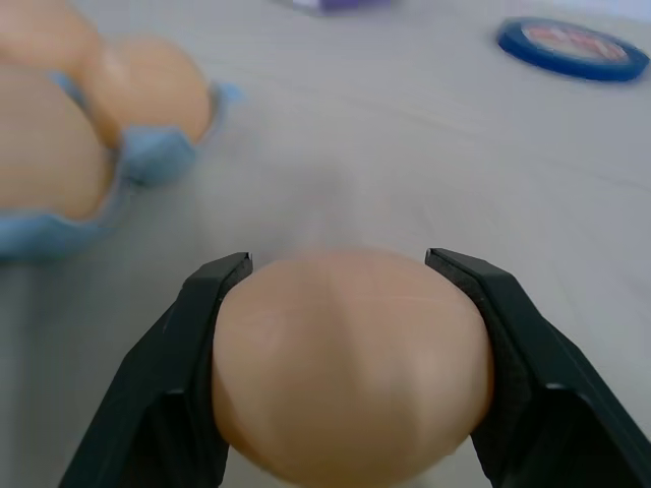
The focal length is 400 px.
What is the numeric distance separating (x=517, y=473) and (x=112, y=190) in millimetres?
125

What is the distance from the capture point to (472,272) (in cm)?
7.8

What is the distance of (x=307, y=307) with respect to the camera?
6.4cm

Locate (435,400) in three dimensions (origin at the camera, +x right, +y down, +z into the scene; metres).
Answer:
(0.017, 0.023, 0.059)

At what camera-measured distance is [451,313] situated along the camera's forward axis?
66mm

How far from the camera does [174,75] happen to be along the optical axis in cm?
14.6

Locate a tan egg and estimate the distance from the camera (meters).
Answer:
(351, 367), 0.058 meters

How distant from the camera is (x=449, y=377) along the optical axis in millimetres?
60

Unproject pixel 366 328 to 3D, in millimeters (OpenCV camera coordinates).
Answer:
(7, 13, 61)

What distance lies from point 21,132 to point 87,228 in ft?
0.10

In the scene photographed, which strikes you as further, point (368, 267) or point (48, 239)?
point (48, 239)

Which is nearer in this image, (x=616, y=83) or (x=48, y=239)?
(x=48, y=239)

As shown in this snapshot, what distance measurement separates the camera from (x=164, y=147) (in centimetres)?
13.8

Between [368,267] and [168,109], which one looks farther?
[168,109]

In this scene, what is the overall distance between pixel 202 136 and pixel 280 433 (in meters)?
0.12

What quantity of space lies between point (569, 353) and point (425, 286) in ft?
0.08

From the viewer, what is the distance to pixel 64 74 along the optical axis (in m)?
0.15

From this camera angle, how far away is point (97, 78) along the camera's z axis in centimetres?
13.9
